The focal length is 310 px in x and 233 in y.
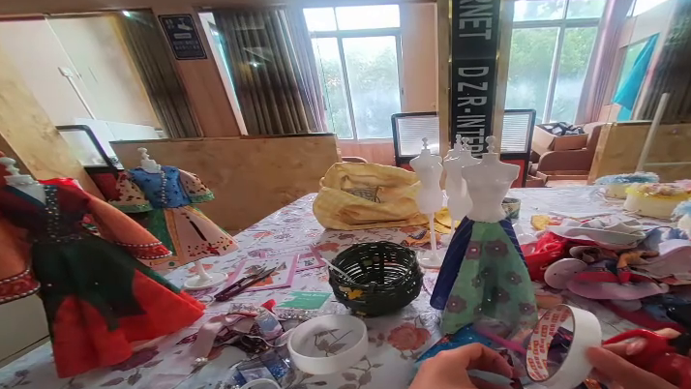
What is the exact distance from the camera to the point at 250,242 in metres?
0.763

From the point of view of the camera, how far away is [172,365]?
1.101 feet

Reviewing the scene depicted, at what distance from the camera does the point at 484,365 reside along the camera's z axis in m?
0.205

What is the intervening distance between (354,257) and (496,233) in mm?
214

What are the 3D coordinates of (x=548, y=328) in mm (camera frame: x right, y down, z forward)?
(176, 153, 215)

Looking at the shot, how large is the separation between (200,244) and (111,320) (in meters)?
0.194

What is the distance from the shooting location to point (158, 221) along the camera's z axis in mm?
504

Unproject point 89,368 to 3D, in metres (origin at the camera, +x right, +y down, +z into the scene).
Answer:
(-0.263, 0.241, 0.345)

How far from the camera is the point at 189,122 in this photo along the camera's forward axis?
9.862 feet

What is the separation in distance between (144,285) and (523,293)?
42.1 centimetres

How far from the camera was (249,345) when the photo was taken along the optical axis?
341 millimetres

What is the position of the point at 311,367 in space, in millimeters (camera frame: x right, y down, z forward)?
(-39, 231, 287)

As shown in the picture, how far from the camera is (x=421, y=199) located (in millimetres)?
473

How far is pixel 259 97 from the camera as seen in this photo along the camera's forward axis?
9.545 feet

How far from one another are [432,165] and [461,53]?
28.195ft

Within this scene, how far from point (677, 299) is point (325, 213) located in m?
0.689

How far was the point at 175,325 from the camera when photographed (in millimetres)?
407

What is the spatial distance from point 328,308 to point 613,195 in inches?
39.64
